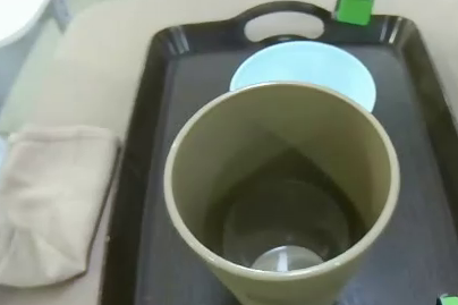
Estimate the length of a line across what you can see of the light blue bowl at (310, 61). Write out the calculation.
True size: about 10.8 cm
Edge pixels: (244, 61), (373, 81)
Size in pixels = sqrt((373 - 244)^2 + (81 - 61)^2) = 131 px
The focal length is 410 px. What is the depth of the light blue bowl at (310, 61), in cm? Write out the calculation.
Distance = focal length * true size / size in pixels = 410 * 10.8 / 131 = 33.8 cm
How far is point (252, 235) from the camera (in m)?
0.252
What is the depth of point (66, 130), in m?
0.371
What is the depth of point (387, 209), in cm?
14.2
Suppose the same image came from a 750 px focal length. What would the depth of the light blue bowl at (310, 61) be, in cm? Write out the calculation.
Distance = focal length * true size / size in pixels = 750 * 10.8 / 131 = 61.8 cm
